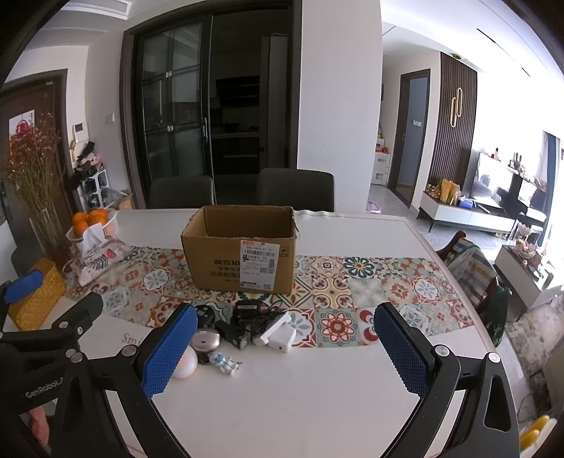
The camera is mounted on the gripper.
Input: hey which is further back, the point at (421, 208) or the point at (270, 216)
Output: the point at (421, 208)
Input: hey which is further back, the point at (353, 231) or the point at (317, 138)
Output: the point at (317, 138)
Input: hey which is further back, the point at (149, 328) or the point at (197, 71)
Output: the point at (197, 71)
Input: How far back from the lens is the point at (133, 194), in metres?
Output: around 1.72 m
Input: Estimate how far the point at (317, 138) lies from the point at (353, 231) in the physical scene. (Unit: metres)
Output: around 1.01 m
